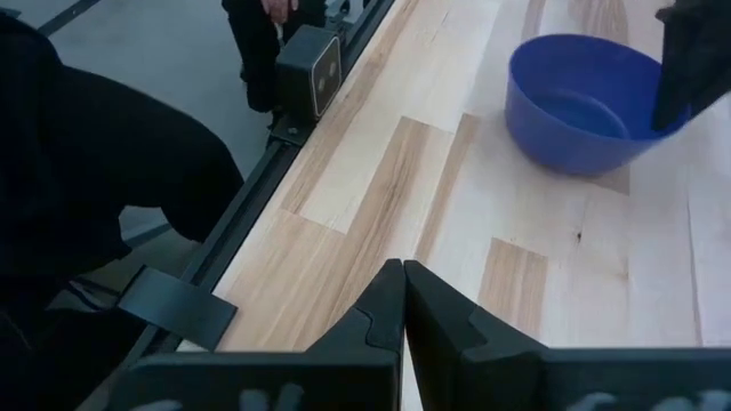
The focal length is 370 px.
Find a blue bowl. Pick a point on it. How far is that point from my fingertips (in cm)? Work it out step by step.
Where the fingertips would meet: pixel (402, 270), depth ≈ 10.9 cm
Blue bowl: pixel (583, 86), depth ≈ 29.8 cm
Forward = object depth - fingertip depth = 29.8 - 10.9 = 18.9 cm
Right of the fingertips ≈ 16.5 cm
Down from the fingertips ≈ -11.7 cm
Straight-line distance = √(forward² + right² + down²) = √(18.9² + 16.5² + (-11.7)²) = 27.7 cm
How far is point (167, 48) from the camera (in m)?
1.489
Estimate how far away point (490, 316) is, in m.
0.071
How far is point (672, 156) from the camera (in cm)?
28.7
